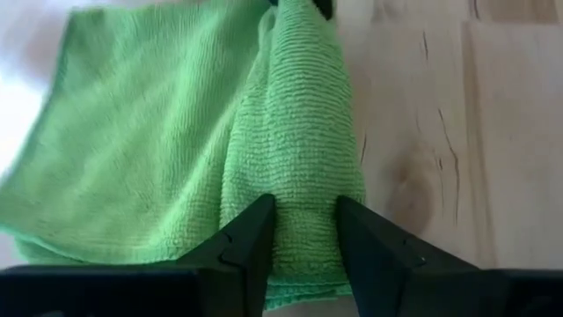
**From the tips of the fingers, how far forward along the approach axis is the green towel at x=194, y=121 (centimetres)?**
Looks like 4.3 centimeters.

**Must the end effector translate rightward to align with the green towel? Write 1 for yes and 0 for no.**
0

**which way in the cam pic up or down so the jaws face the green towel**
Up.

